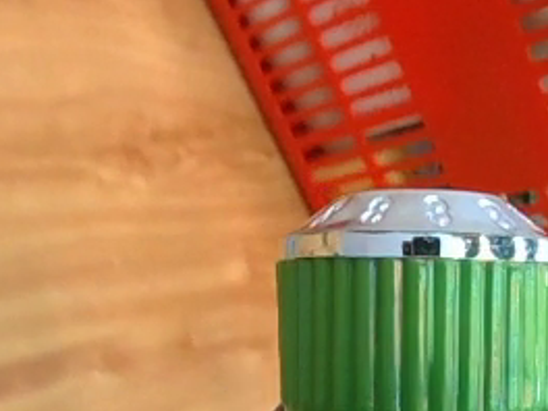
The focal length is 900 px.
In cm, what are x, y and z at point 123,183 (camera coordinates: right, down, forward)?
(-7.4, -1.0, 48.1)

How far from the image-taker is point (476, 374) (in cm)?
10.3

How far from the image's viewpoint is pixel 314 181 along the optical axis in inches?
23.26

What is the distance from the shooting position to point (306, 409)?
0.368ft

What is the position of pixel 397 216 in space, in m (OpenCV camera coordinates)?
(0.015, 0.001, 0.109)

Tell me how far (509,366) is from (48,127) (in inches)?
14.79

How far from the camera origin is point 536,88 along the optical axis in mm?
478

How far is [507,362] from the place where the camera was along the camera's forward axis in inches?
4.14

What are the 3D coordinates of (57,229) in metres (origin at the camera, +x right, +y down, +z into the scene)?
(-0.098, 0.012, 0.438)

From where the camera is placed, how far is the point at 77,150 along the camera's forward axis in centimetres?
46.3

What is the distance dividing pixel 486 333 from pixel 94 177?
378 mm

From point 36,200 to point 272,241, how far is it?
0.174 meters

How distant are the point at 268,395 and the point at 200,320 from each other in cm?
6.6

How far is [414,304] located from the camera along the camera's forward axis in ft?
0.342

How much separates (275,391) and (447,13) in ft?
0.773

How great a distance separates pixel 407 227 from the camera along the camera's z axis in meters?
0.107

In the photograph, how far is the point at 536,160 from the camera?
49.6 cm

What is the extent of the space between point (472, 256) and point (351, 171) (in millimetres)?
469
